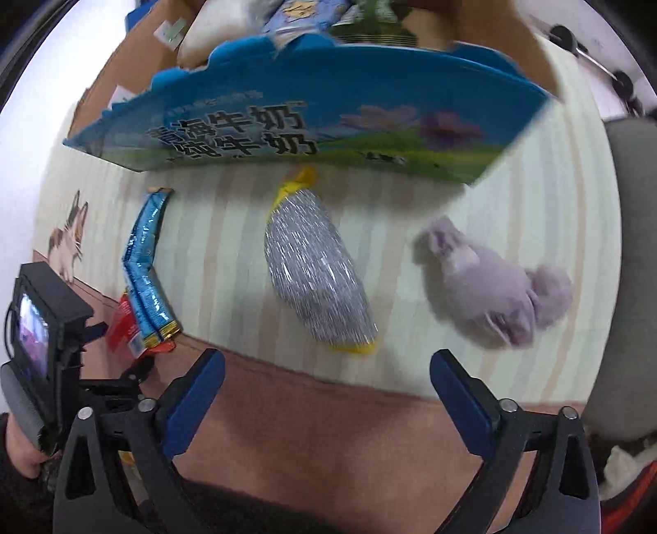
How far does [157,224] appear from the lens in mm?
209

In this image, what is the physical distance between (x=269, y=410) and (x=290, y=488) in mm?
107

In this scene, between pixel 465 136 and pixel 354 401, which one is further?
pixel 354 401

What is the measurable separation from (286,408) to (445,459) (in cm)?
15.5

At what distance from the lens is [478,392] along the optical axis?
71 millimetres

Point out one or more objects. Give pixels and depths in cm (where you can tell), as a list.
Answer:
- blue packet (143,262): 19.9 cm
- blue milk carton box (321,118): 11.1 cm
- grey chair (628,267)
- red packet (122,324): 19.9 cm
- silver-and-yellow packet (316,271): 15.1 cm
- lilac plush rabbit (492,287): 12.8 cm

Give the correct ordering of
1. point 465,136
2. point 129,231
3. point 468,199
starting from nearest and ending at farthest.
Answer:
point 465,136
point 468,199
point 129,231

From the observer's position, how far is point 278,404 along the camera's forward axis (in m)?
0.19

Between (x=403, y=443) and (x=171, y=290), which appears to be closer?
(x=403, y=443)

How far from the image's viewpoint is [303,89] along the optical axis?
86 millimetres

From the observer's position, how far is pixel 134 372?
0.17 metres

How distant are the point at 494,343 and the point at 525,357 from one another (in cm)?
3.9

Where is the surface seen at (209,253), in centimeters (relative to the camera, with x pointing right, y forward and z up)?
(-9.9, 19.8, 2.2)

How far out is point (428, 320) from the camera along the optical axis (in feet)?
0.55

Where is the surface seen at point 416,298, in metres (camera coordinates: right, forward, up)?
(0.063, 0.170, -0.013)

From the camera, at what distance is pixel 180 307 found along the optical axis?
20.6 centimetres

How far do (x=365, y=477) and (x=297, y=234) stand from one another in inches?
8.72

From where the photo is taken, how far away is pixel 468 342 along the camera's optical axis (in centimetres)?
16.3
